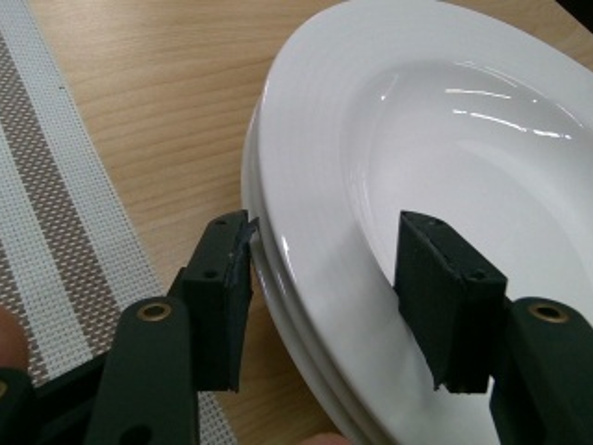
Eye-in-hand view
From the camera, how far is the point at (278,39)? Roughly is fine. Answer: Approximately 22 centimeters.
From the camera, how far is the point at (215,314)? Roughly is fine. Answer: It's roughly 7 centimeters from the lens.
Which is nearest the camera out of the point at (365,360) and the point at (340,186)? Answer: The point at (365,360) is closest.
